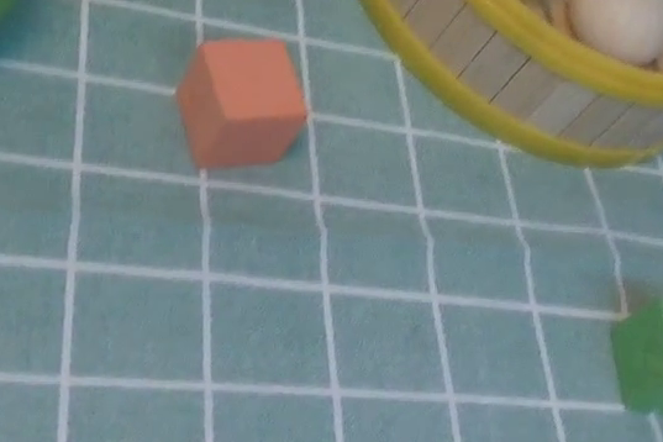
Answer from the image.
<question>Quick one: is the orange block under 4.1 inches wide? Yes or no?</question>
<answer>Yes</answer>
<question>distance from camera to the green cube (inches)? A rough figure will do. Just the number.</question>
<answer>18</answer>
<question>Estimate how far from the lens the orange block is. Answer in inches. A rough figure will do. Just the number.</question>
<answer>17</answer>
